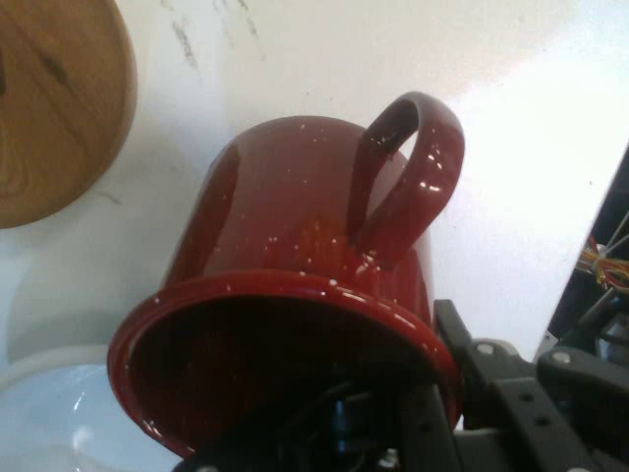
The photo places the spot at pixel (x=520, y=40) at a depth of 30 centimetres.
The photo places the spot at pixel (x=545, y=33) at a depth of 30 centimetres.
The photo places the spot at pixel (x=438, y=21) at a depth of 30 centimetres.
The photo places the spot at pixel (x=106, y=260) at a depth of 31 centimetres.
